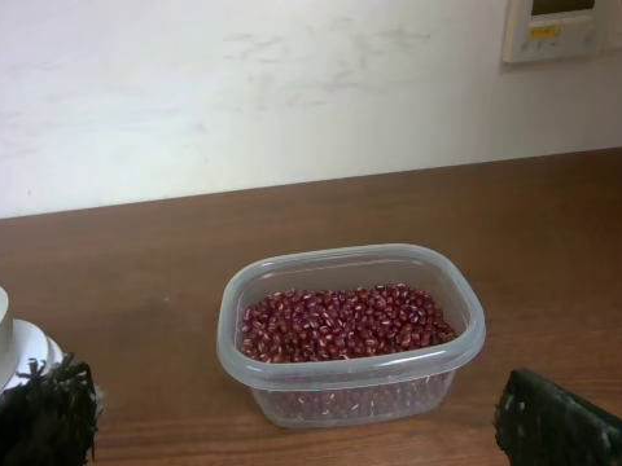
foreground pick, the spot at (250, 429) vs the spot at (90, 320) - The spot at (250, 429)
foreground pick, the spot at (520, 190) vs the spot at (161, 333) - The spot at (161, 333)
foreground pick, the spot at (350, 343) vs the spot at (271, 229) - The spot at (350, 343)
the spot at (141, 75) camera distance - 53 cm
